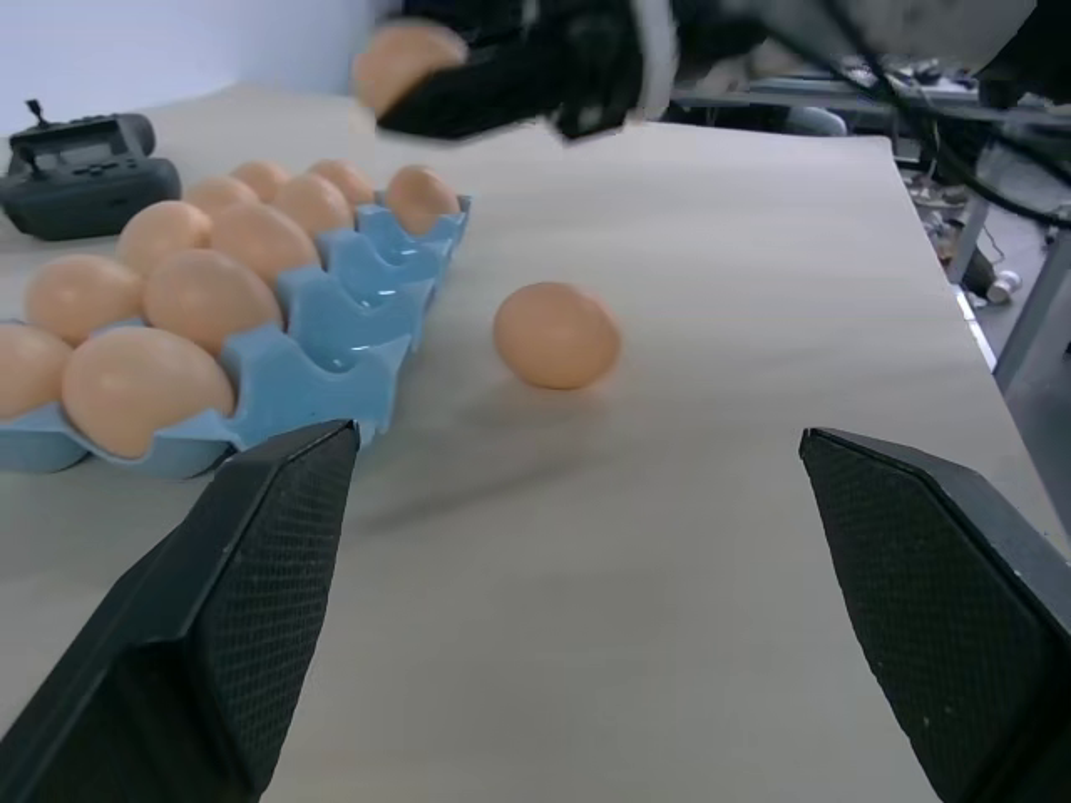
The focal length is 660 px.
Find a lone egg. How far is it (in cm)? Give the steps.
Pixel: (556, 337)
Opposite edges: (494, 337), (621, 337)
Size in pixels = 621 − 494 = 127 px
Real size ≈ 4.8 cm
Depth = focal length × real size / size in pixels = 660 × 4.8 / 127 = 24.9 cm
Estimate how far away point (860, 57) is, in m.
0.247
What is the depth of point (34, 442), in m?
0.200
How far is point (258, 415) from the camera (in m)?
0.200
